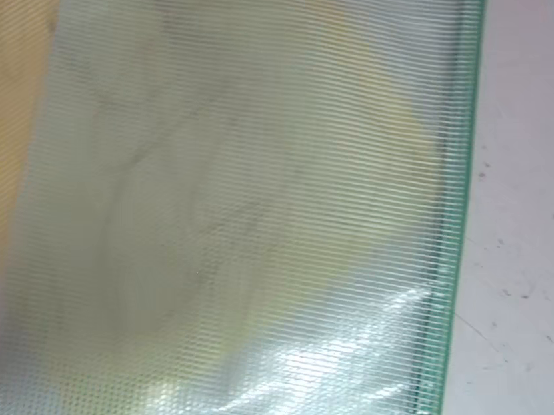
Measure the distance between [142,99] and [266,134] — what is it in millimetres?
72

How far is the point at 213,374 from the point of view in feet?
0.741

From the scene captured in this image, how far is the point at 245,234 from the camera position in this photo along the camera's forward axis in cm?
24.5

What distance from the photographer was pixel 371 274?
10.02 inches

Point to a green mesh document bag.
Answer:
[230,208]

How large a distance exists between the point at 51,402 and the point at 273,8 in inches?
9.48

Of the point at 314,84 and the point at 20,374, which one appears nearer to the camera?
the point at 20,374

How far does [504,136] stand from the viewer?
28.8 cm

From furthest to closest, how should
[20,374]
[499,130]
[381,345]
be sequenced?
[499,130]
[381,345]
[20,374]

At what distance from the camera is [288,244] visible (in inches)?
9.79

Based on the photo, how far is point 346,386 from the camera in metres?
0.239

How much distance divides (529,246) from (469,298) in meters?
0.043

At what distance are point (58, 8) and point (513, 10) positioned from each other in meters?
0.263

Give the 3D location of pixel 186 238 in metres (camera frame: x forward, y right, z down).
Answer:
(0.238, -0.050, 0.016)

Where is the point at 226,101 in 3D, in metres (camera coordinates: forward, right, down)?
(0.259, -0.030, -0.055)

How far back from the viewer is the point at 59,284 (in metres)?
0.218

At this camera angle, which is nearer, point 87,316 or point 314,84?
point 87,316

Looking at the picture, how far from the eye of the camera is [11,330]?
0.208 meters
